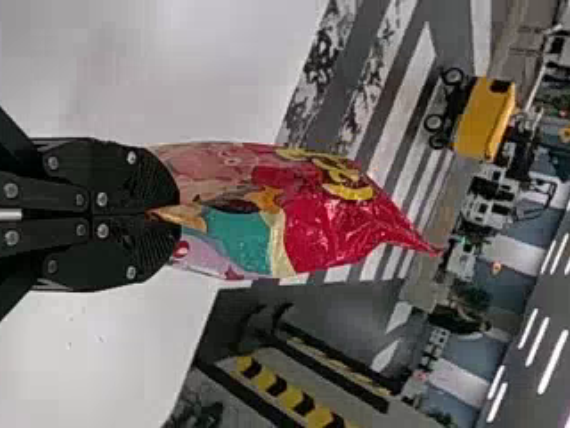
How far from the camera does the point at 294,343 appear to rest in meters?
2.86

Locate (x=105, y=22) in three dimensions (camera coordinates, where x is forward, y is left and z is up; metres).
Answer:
(0.318, 0.145, 0.156)

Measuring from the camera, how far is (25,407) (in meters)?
0.39

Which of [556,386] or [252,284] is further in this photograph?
[556,386]

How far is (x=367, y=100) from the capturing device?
8.551 feet

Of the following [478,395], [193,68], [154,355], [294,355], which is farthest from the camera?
[478,395]

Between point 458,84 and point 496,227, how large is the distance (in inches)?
238.06

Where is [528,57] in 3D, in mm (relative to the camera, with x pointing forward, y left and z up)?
(6801, -4428, 2840)

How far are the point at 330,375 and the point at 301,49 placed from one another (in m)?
1.90

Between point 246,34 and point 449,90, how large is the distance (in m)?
4.49

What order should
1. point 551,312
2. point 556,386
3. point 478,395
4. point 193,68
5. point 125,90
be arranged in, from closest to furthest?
point 125,90 → point 193,68 → point 556,386 → point 551,312 → point 478,395

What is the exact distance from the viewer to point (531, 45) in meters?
6.22

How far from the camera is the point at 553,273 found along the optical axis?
32.164ft

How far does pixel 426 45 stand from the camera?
318.9 cm

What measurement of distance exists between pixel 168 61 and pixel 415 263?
631.5 cm

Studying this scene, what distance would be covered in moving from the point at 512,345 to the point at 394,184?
1033.2cm

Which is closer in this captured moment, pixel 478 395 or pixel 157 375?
pixel 157 375

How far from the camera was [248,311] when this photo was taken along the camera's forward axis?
2.27 meters

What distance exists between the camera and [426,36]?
310.7 centimetres

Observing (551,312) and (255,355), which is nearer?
(255,355)

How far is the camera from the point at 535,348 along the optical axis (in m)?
8.38

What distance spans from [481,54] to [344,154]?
12.575 ft

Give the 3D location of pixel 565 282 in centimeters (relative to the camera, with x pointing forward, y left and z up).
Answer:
(816.0, -613.9, -150.4)
